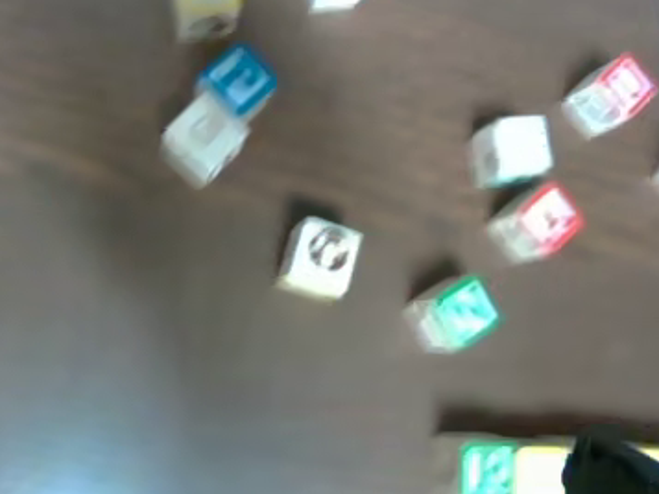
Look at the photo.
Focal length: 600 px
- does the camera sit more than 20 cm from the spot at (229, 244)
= yep
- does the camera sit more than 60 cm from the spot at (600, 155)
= nope
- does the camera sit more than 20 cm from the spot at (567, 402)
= yep
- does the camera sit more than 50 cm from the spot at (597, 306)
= nope
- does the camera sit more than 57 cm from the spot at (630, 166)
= nope
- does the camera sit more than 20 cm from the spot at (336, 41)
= yep
